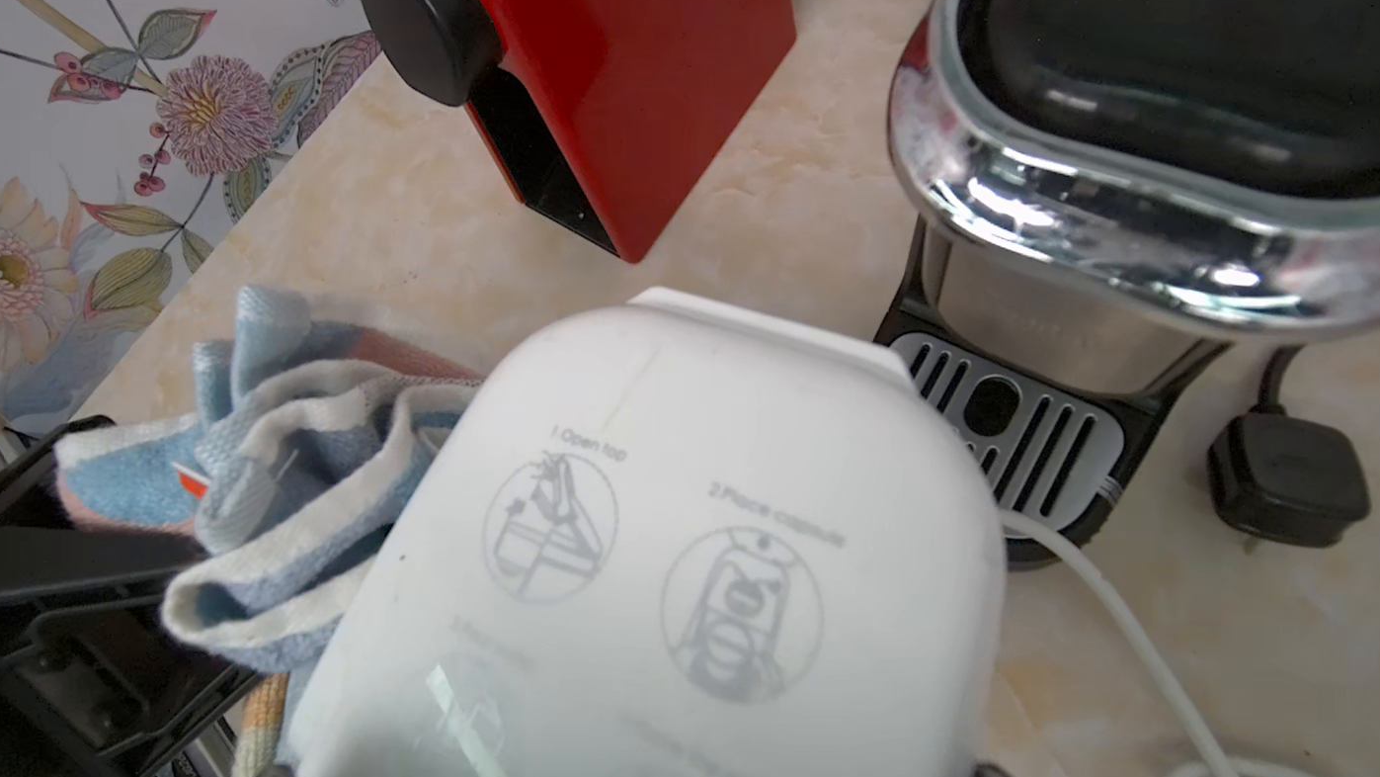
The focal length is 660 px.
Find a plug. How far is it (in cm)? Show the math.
Position in the image: (1280, 466)
Endpoints: (1267, 540), (1311, 421)
Span in pixels = sqrt((1311 - 1267)^2 + (540 - 421)^2) = 127 px
True span ≈ 4.7 cm
Depth = focal length * true span / span in pixels = 660 * 4.7 / 127 = 24.4 cm
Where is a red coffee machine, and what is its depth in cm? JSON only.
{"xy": [576, 0], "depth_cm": 28.6}
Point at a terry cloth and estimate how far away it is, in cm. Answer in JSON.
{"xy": [286, 474], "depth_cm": 12.1}
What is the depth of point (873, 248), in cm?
36.7
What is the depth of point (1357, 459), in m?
0.25
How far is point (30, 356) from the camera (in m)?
0.52
